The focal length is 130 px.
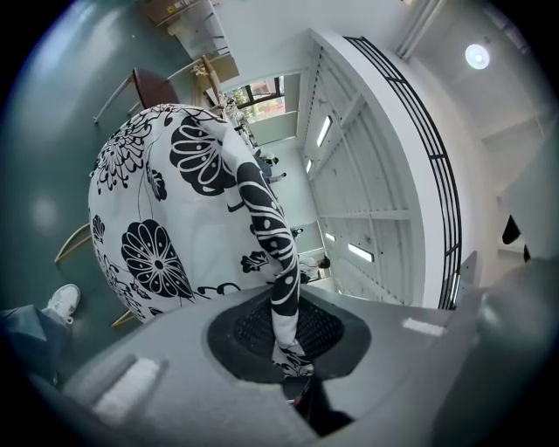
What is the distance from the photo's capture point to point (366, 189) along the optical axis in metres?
2.400

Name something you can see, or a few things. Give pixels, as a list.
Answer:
- cushion (166,210)

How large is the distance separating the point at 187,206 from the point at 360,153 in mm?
2994

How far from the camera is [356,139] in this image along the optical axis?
212.9cm

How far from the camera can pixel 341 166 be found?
122.78 inches

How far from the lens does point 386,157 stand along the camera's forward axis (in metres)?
1.590

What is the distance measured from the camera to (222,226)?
0.112m

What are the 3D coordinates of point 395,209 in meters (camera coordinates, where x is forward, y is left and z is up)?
(1.743, -1.854, 0.188)

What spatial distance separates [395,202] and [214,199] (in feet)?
8.135

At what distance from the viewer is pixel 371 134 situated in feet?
5.557

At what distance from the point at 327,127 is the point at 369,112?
107.5cm

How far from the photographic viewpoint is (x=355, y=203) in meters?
2.999

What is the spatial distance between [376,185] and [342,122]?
1355 mm

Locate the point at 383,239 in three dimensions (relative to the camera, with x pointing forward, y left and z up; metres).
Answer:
(2.225, -2.048, -0.362)

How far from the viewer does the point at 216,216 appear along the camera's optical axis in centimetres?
11.2
